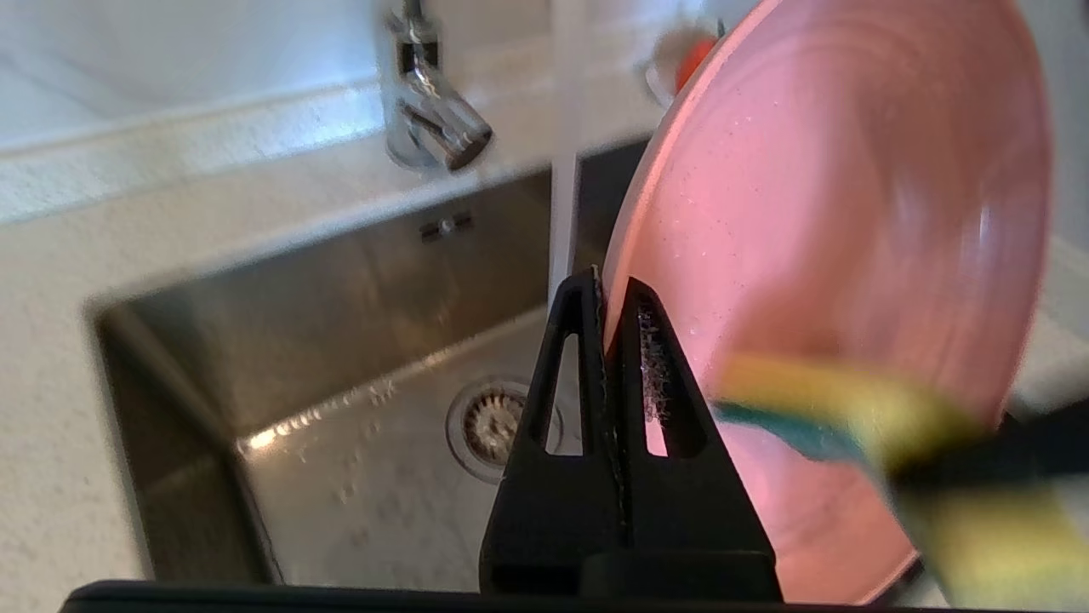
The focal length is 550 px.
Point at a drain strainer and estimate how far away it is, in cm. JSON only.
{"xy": [489, 403], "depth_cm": 55.7}
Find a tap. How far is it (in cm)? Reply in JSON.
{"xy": [436, 128], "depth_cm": 38.9}
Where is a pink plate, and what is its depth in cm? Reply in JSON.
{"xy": [829, 232], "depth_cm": 17.4}
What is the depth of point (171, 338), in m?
0.39
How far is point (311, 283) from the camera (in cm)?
43.0
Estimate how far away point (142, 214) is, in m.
0.39
